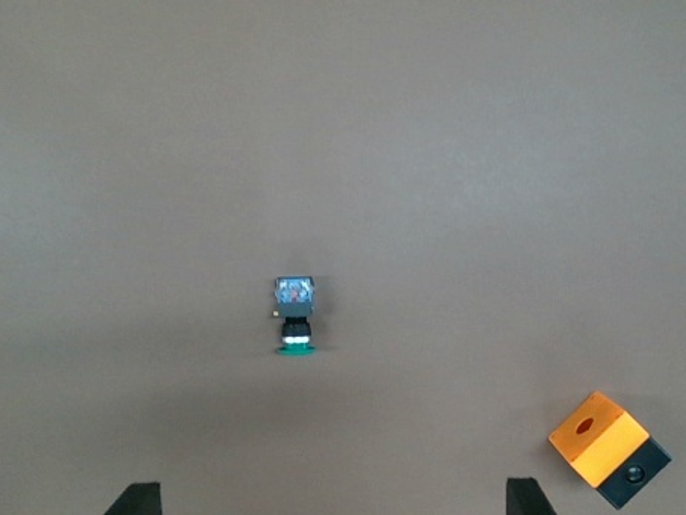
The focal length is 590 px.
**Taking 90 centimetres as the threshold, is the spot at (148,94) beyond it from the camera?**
nope

